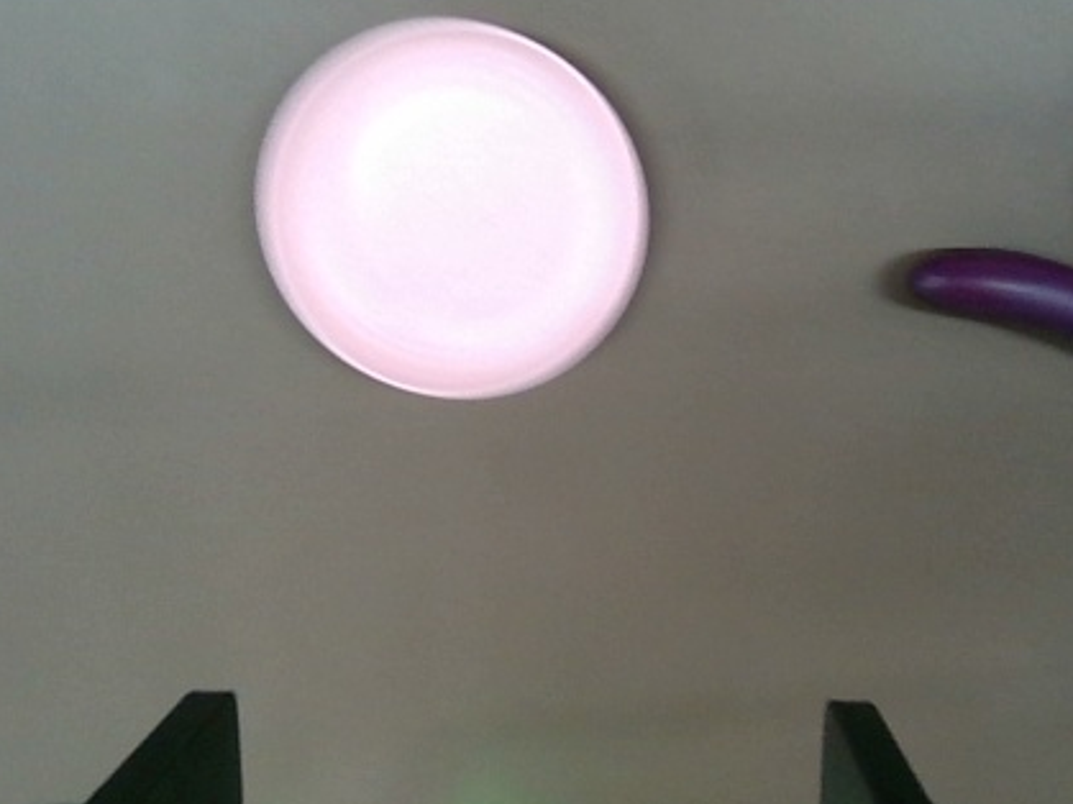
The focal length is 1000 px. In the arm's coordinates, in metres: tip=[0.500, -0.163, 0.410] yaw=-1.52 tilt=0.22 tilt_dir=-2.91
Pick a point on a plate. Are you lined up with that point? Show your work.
Plate: at (451, 203)
Where the gripper would land: (543, 276)
Gap right in the picture ≈ -0.048 m
Gap up in the picture ≈ 0.040 m
Picture right, in the arm's axes = (cos(yaw), sin(yaw)) = (cos(-1.52), sin(-1.52)) = (0.051, -0.999)
Picture up, in the arm's axes = (-sin(yaw), cos(yaw)) = (0.999, 0.051)
Move = gap right * picture right + gap up * picture up = -0.048 * (0.051, -0.999) + 0.040 * (0.999, 0.051) = (0.038, 0.050) m
Target = tip + move = (0.500, -0.163) + (0.038, 0.050) = (0.538, -0.113) m
Distance to move = sqrt(0.038^2 + 0.050^2) = 0.063 m
Lined up (within 0.02 m)? 0.063 >= 0.02, so no
